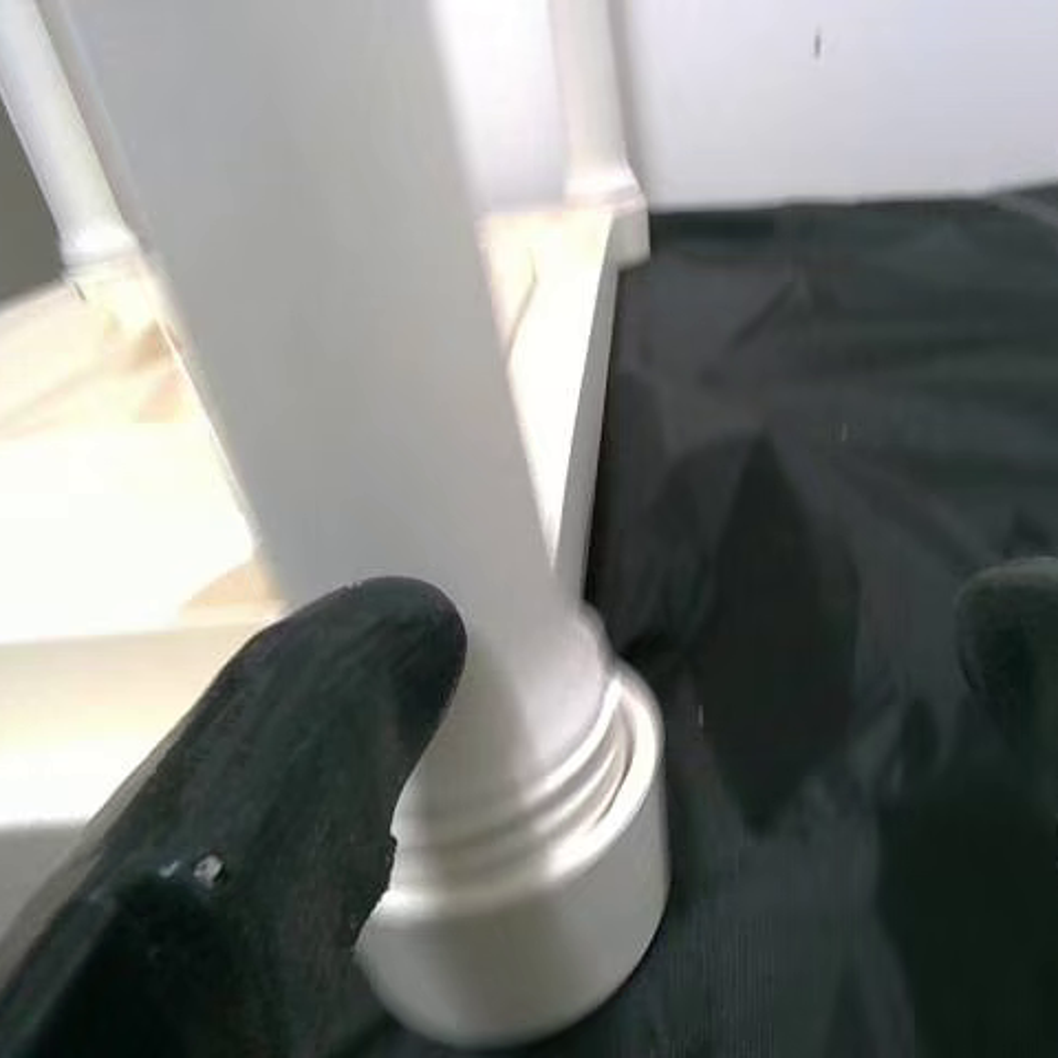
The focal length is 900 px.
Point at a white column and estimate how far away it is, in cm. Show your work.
Position in the image: (600, 177)
Edges: (564, 137), (623, 126)
Size in the image = √((623 − 564)² + (137 − 126)²) = 60 px
Real size ≈ 3.4 cm
Depth = focal length × real size / size in the image = 900 × 3.4 / 60 = 51.0 cm
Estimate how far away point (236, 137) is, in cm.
8.9
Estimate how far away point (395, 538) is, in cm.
10.6
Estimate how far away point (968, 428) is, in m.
0.32
